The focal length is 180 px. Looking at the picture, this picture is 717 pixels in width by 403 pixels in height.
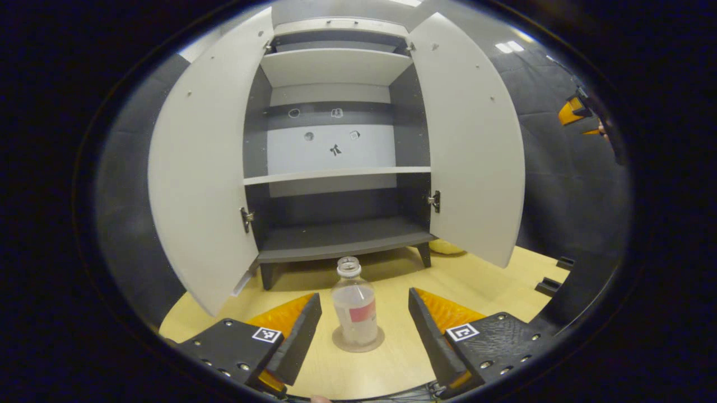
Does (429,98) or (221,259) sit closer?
(221,259)

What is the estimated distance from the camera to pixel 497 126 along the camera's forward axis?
228 millimetres

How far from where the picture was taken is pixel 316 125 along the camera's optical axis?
620 millimetres

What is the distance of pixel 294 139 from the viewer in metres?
0.613

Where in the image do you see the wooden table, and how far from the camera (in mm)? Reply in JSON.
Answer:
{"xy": [482, 280], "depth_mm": 401}

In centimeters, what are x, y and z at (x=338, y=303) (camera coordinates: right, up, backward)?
(-2.6, -14.7, -19.8)

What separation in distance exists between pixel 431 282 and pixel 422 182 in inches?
13.54

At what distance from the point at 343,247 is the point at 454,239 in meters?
0.287

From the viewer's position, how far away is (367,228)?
575 mm

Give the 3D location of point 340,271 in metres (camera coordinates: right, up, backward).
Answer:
(-0.022, -0.095, -0.208)

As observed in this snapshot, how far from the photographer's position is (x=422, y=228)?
54.2 centimetres

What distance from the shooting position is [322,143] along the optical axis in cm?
64.1

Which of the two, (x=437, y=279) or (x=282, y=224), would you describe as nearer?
(x=437, y=279)

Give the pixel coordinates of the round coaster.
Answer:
(358,349)

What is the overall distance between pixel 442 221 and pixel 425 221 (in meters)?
0.085

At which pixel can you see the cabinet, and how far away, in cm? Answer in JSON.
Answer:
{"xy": [336, 240], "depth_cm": 49.4}

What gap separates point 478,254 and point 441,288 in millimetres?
176

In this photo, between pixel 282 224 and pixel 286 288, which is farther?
pixel 282 224

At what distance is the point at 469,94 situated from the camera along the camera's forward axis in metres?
0.264

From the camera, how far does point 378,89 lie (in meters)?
0.636
